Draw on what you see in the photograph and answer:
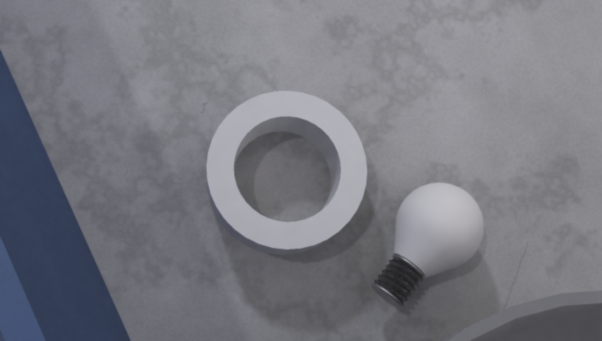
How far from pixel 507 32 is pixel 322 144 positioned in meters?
0.079

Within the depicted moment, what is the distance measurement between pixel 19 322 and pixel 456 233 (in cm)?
13.9

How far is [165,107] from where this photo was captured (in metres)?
0.248

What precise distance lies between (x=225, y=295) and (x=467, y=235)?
0.249ft

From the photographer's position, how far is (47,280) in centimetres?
14.1

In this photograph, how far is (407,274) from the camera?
0.750 feet

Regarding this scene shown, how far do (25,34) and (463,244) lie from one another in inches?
5.99

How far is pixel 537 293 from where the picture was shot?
0.823ft

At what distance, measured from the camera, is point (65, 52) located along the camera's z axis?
0.247m

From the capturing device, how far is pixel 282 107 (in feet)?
0.763

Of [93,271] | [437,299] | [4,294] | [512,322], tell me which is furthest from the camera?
[437,299]

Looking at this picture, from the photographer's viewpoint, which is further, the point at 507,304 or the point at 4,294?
the point at 507,304

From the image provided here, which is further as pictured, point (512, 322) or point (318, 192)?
point (318, 192)

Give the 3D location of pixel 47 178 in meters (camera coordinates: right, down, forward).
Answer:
(-0.069, 0.002, 0.211)

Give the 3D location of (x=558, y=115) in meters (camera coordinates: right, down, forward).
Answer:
(0.088, -0.019, 0.264)

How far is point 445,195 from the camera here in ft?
0.749

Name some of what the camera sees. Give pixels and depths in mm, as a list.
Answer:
- bulb (429, 239): 225 mm

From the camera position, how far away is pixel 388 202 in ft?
0.822
